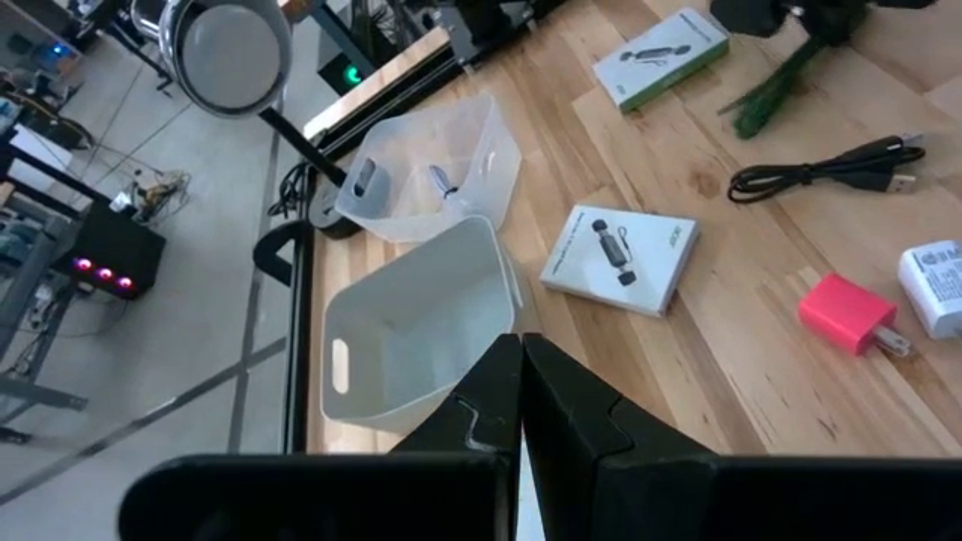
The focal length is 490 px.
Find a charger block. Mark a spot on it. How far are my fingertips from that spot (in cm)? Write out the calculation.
Where the fingertips would meet: pixel (529, 359), depth ≈ 11.0 cm
Charger block: pixel (850, 314), depth ≈ 28.9 cm
Forward = object depth - fingertip depth = 28.9 - 11.0 = 17.9 cm
Right of the fingertips ≈ 20.9 cm
Down from the fingertips ≈ 0.5 cm
Straight-line distance = √(forward² + right² + down²) = √(17.9² + 20.9² + 0.5²) = 27.5 cm
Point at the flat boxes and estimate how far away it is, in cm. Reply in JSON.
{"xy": [620, 260], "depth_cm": 40.9}
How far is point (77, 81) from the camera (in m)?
4.858
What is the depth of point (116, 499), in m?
2.250
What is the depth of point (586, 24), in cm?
61.9
